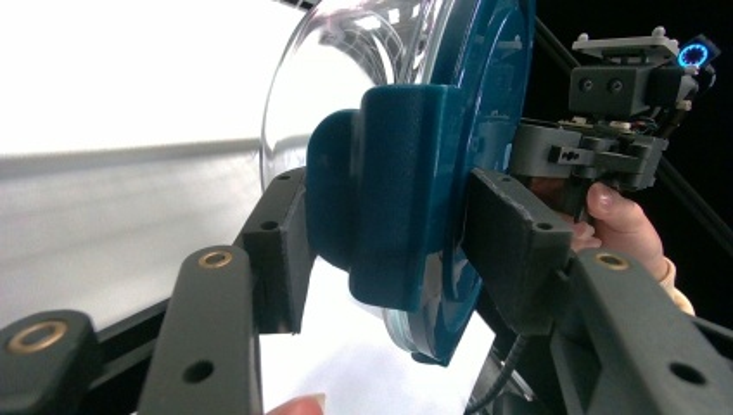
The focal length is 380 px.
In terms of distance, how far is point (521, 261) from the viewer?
3.19 inches

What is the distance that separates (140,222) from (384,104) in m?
0.319

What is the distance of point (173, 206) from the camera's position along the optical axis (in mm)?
359

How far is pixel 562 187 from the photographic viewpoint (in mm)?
241

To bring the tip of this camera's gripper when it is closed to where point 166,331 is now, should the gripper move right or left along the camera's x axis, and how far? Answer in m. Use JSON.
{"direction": "left", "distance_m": 0.035}

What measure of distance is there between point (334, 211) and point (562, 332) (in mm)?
61

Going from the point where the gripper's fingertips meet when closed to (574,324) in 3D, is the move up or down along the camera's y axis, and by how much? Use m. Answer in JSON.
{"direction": "down", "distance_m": 0.027}

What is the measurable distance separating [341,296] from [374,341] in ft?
0.217

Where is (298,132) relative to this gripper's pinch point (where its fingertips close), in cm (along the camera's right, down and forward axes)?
(-3.4, -2.7, 5.1)

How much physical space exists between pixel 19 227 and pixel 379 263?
305 mm

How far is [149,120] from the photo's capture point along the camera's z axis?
41.2 cm

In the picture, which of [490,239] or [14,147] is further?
[14,147]

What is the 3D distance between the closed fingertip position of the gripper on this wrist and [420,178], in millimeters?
20

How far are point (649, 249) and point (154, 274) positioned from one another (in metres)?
0.375

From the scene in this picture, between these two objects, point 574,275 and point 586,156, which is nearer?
point 574,275

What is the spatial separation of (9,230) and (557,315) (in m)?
0.345

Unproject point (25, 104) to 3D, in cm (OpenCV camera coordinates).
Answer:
(-30.1, -9.1, 32.9)

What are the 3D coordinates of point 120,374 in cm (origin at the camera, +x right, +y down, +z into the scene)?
(-4.1, 2.7, 6.1)

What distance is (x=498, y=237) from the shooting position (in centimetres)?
9.2

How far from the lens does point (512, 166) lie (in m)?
0.187

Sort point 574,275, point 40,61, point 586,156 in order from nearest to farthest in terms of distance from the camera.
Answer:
point 574,275 < point 586,156 < point 40,61

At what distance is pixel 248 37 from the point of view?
0.695m

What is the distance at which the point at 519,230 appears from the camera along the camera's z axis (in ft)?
0.268

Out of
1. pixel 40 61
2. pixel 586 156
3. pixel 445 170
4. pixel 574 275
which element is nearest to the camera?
pixel 574 275

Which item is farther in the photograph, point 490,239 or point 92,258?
point 92,258

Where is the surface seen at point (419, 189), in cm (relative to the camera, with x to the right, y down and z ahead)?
(1.3, -0.4, 9.0)

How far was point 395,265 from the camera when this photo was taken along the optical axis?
0.096 metres
